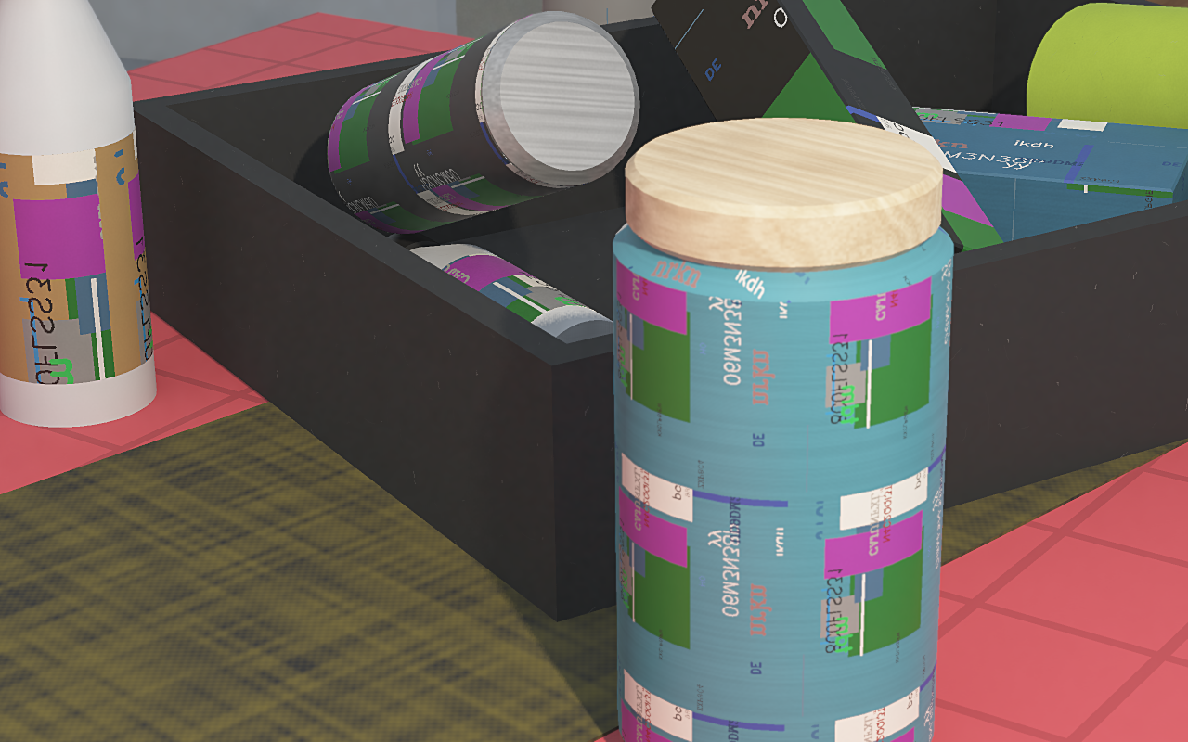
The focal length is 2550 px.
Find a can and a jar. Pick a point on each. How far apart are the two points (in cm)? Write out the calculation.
Can: pixel (486, 125), depth ≈ 75.5 cm
Jar: pixel (780, 434), depth ≈ 55.8 cm
Offset in the image plane ≈ 11.3 cm
Depth offset = 75.5 − 55.8 = 19.7 cm
Straight-line distance = √(offset in the image plane² + depth offset²) = √(11.3² + 19.7²) = 22.7 cm
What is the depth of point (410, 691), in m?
0.657
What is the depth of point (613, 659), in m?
0.671
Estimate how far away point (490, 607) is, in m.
0.701
